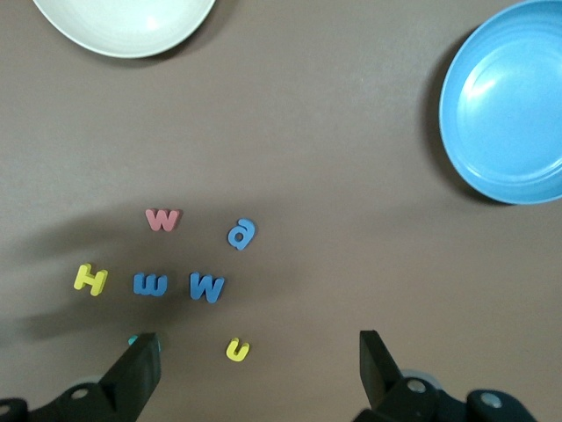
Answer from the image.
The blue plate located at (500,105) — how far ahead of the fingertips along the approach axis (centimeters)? 20.9 centimeters along the approach axis.
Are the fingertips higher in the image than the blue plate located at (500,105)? No.
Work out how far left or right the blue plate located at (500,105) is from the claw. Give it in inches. Probably 9.6 inches to the right.
